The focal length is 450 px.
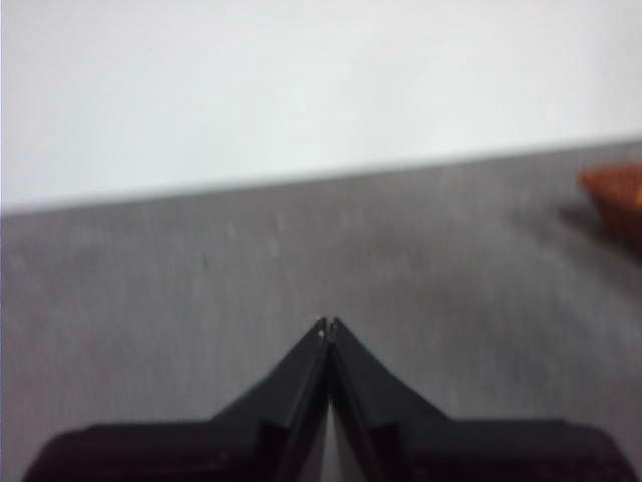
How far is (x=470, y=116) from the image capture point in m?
0.788

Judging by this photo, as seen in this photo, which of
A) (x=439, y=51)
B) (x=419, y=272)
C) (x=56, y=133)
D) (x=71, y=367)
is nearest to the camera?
(x=71, y=367)

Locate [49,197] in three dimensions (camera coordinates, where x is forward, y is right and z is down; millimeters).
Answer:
(694, -423, -67)

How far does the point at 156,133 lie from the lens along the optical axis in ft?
2.258

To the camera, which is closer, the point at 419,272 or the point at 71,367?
the point at 71,367

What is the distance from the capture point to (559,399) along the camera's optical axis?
28.9 centimetres

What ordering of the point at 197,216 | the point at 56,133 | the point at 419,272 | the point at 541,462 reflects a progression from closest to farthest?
the point at 541,462 → the point at 419,272 → the point at 197,216 → the point at 56,133

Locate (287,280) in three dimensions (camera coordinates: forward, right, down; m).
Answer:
(0.444, -0.040, 0.038)

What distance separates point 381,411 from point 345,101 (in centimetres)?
69.7

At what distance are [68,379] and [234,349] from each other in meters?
0.119

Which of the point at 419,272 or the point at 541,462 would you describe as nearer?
the point at 541,462

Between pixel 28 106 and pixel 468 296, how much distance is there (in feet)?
2.086

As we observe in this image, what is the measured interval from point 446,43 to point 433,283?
47.6cm

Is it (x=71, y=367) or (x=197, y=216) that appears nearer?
(x=71, y=367)

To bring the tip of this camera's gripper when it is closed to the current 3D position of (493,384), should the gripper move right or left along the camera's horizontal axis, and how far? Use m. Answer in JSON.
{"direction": "right", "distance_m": 0.109}

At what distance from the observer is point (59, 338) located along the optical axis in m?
0.381

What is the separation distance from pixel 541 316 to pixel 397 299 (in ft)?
0.378

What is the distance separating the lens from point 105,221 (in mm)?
614

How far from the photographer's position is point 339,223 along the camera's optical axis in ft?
1.843

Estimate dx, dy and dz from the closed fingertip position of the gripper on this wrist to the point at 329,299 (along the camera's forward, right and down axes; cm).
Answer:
(27.6, 0.1, 2.5)

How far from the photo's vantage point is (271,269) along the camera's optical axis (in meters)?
0.468

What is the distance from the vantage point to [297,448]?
0.082 metres

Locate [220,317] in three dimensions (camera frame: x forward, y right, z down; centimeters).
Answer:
(39.3, -9.3, 6.6)

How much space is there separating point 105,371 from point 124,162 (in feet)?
1.448

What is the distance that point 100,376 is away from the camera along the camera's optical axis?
336 millimetres

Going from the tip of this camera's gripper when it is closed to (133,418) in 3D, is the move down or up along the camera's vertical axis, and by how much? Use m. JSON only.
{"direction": "down", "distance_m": 0.087}

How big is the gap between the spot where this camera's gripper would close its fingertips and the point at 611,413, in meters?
0.236
